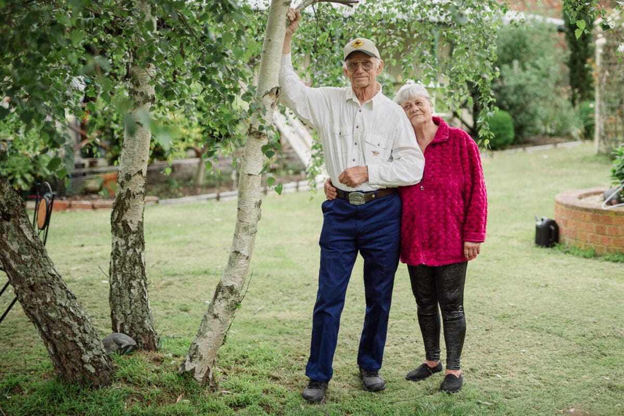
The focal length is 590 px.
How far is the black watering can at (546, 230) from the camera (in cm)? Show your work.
Endpoints: (546, 217), (546, 247)
Actual size ≈ 36.0 cm
Apparent size = 247 - 217 = 30 px
Depth = focal length · actual size / apparent size = 590 · 36.0 / 30 = 708.0 cm
